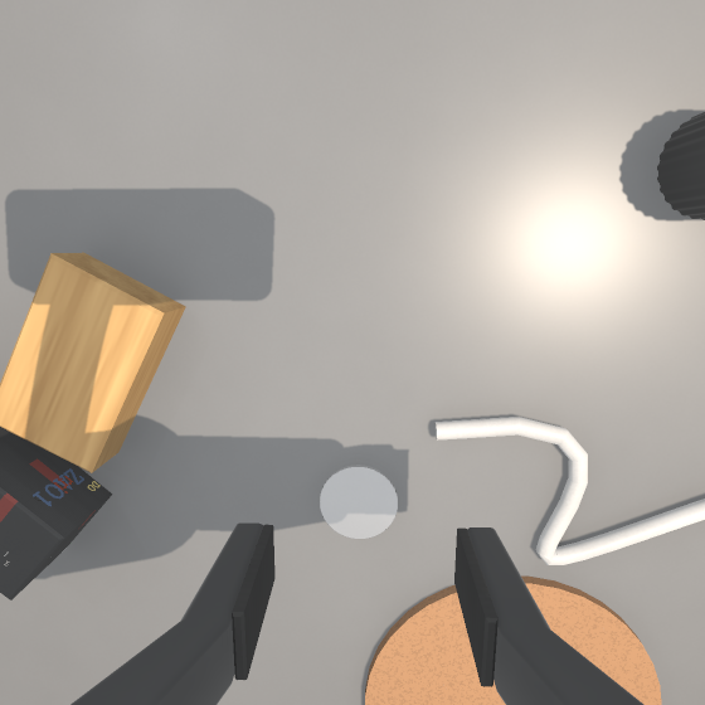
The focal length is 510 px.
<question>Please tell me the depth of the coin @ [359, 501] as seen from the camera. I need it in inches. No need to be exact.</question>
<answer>7 inches.</answer>
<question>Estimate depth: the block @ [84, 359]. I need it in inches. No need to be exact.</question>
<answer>6 inches.</answer>
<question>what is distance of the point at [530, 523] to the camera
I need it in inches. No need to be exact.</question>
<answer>7 inches.</answer>
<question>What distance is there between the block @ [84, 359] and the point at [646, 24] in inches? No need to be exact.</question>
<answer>7 inches.</answer>
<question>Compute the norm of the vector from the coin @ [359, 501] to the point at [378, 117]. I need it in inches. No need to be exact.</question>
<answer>5 inches.</answer>
